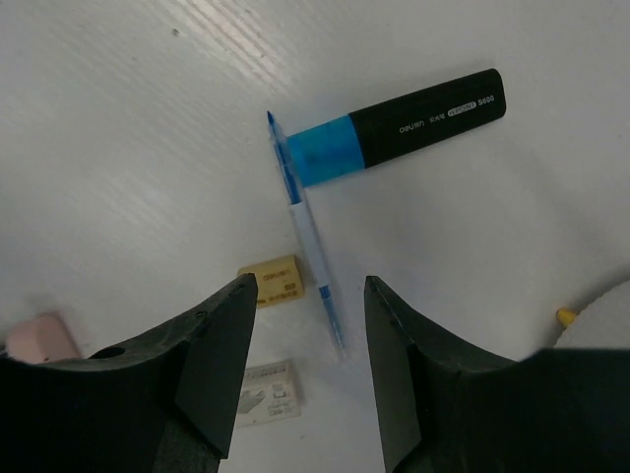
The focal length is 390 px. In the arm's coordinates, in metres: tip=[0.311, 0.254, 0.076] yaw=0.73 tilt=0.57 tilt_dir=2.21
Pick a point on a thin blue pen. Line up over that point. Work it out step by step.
Thin blue pen: at (304, 226)
Spot straight below the gripper: (306, 235)
Error right in the image ≈ 0.000 m
Error up in the image ≈ 0.006 m
Image right, in the arm's axes = (cos(yaw), sin(yaw)) = (cos(0.73), sin(0.73)) = (0.745, 0.667)
Image up, in the arm's axes = (-sin(yaw), cos(yaw)) = (-0.667, 0.745)
Move = error right × image right + error up × image up = 0.000 × (0.745, 0.667) + 0.006 × (-0.667, 0.745) = (-0.004, 0.004) m
Target = tip + move = (0.311, 0.254) + (-0.004, 0.004) = (0.307, 0.258) m
Length of the move = √((-0.004)² + 0.004²) = 0.006 m
Lined up before moving (within 0.02 m)? 0.006 < 0.02, so yes
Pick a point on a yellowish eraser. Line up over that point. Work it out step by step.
Yellowish eraser: at (273, 282)
Spot straight below the gripper: (306, 235)
Error right in the image ≈ -0.017 m
Error up in the image ≈ -0.022 m
Image right, in the arm's axes = (cos(yaw), sin(yaw)) = (cos(0.73), sin(0.73)) = (0.745, 0.667)
Image up, in the arm's axes = (-sin(yaw), cos(yaw)) = (-0.667, 0.745)
Move = error right × image right + error up × image up = -0.017 × (0.745, 0.667) + (-0.022) × (-0.667, 0.745) = (0.002, -0.028) m
Target = tip + move = (0.311, 0.254) + (0.002, -0.028) = (0.313, 0.226) m
Length of the move = √(0.002² + (-0.028)²) = 0.028 m
Lined up before moving (within 0.02 m)? 0.028 ≥ 0.02, so no
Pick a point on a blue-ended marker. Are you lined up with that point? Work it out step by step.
Blue-ended marker: at (403, 129)
Spot straight below the gripper: (306, 235)
Error right in the image ≈ 0.046 m
Error up in the image ≈ 0.056 m
Image right, in the arm's axes = (cos(yaw), sin(yaw)) = (cos(0.73), sin(0.73)) = (0.745, 0.667)
Image up, in the arm's axes = (-sin(yaw), cos(yaw)) = (-0.667, 0.745)
Move = error right × image right + error up × image up = 0.046 × (0.745, 0.667) + 0.056 × (-0.667, 0.745) = (-0.003, 0.072) m
Target = tip + move = (0.311, 0.254) + (-0.003, 0.072) = (0.308, 0.326) m
Length of the move = √((-0.003)² + 0.072²) = 0.072 m
Lined up (within 0.02 m)? 0.072 ≥ 0.02, so no
